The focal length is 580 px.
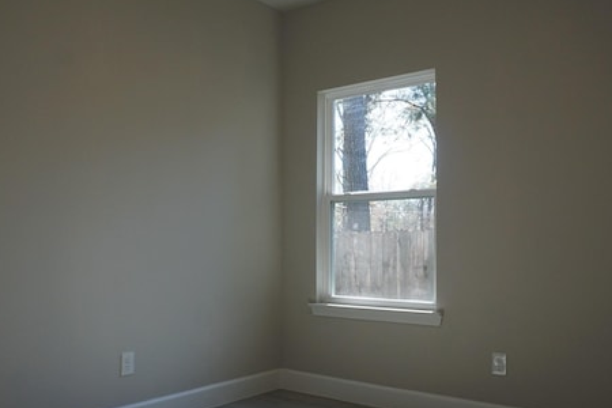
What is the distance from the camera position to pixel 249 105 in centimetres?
428

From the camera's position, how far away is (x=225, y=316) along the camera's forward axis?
13.0 ft

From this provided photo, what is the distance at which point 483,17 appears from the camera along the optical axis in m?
3.67

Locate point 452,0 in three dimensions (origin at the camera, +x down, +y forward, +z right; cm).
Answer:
(-128, 379, 92)

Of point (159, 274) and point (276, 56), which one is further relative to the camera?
point (276, 56)

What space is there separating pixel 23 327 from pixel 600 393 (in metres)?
3.01

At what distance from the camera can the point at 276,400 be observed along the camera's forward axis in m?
4.00

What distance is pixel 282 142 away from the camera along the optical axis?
4559mm

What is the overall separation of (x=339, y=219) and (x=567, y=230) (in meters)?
1.58

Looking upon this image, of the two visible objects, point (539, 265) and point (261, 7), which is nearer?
point (539, 265)

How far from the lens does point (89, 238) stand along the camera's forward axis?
314cm

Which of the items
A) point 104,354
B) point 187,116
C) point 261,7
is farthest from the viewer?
point 261,7

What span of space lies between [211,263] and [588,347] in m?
2.31

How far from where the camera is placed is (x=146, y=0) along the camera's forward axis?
3553 mm

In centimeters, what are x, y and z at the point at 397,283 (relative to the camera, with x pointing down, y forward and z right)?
(54, 394, 62)

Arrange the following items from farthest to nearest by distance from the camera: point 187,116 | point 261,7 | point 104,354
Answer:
point 261,7
point 187,116
point 104,354

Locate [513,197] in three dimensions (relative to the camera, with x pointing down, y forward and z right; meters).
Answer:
(-0.03, 3.48, 1.22)

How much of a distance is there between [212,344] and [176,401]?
1.52ft

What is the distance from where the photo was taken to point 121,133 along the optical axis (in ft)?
11.0

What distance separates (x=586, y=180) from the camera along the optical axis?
3.25m

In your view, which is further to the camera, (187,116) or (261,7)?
(261,7)

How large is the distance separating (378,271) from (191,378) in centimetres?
145

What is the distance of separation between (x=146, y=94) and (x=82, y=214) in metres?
0.85
